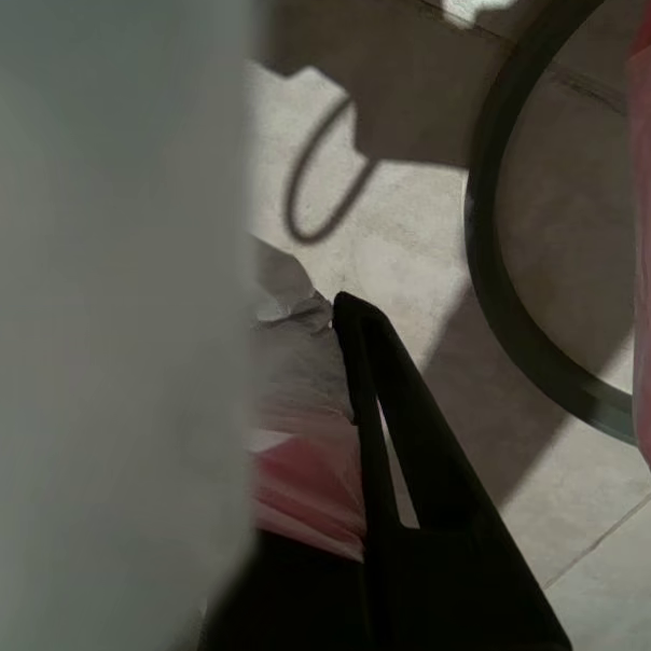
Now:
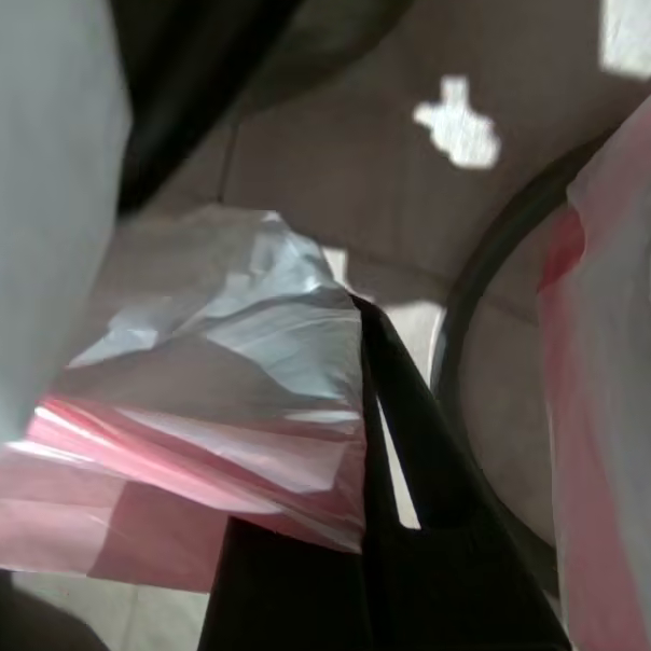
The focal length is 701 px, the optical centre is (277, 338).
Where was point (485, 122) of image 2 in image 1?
out of view
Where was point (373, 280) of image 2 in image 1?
[420, 34]
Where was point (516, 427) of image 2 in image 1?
[556, 224]
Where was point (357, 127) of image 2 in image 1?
out of view
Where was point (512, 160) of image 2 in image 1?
out of view
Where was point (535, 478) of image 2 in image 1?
[564, 282]
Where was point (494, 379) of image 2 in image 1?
[541, 168]
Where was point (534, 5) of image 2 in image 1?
out of view
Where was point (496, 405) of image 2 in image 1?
[537, 198]
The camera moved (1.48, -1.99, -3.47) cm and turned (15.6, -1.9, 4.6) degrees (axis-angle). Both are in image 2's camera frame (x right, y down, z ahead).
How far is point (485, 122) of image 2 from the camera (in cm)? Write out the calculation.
In image 1: out of view, so can't triangulate
Depth ≈ 30.8 cm
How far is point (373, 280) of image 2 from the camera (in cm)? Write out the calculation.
In image 1: (420, 34)
Lens distortion: small
Corrected for the turn = (420, 34) rotated by (-15.6, 1.9, -4.6) degrees = (417, 230)
Disparity in y = 230 − 280 = -50 px
Pixels from centre = 230 − 338 = -108 px
Depth = (focal length × move down − pixels from centre × move ahead) ÷ disparity = (701 × (-1.99) − (-108) × (-3.47)) ÷ (-50) = (-1394.99 − 374.76) ÷ (-50) = -1769.75 ÷ (-50) = 35.4 cm
